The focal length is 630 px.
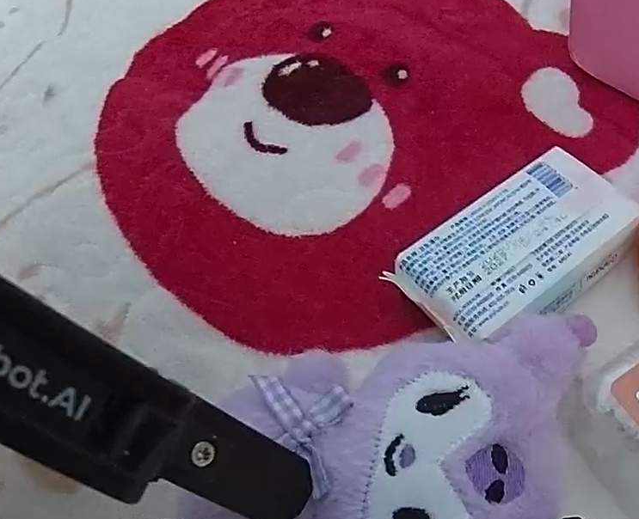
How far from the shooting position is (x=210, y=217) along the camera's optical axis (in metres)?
0.24

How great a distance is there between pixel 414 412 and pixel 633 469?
0.202 feet

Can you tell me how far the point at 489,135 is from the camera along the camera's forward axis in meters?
0.24

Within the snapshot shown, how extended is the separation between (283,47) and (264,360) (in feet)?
0.54

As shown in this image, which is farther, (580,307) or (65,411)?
(580,307)

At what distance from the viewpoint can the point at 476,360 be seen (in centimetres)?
15.6

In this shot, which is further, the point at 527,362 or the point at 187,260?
the point at 187,260

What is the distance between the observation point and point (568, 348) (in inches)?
6.44

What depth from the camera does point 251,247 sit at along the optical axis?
229 millimetres

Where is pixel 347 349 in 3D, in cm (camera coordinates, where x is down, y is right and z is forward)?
(2.8, 0.9, 20.1)

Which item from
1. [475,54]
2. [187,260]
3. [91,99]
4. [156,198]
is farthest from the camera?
[91,99]

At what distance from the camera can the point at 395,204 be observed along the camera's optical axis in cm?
23.2

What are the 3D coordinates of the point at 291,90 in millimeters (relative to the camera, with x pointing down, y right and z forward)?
(-75, -13, 277)

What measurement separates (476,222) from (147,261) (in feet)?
0.39

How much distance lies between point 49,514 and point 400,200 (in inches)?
6.34

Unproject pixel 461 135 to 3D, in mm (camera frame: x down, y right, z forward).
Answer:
(-50, 55, 247)

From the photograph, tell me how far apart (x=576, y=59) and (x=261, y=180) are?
0.14 meters

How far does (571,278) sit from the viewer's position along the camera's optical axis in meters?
0.19

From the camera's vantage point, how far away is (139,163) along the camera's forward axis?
265mm

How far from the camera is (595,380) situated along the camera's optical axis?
15.6cm

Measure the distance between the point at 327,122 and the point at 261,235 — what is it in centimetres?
6.1

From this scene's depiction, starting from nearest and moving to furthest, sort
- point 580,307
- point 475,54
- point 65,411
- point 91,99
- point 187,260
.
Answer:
point 65,411 < point 580,307 < point 187,260 < point 475,54 < point 91,99

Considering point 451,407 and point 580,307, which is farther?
point 580,307
